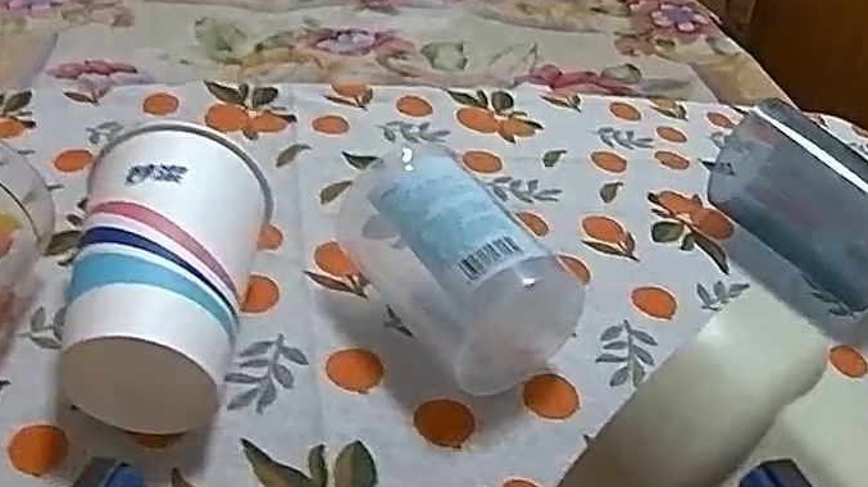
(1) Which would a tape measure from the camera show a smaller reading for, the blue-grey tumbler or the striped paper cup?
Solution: The striped paper cup.
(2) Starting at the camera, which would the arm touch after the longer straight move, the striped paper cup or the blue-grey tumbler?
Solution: The blue-grey tumbler.
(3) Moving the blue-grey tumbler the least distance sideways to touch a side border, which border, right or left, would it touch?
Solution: Right.
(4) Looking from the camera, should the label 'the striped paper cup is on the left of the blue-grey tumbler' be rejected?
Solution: No.
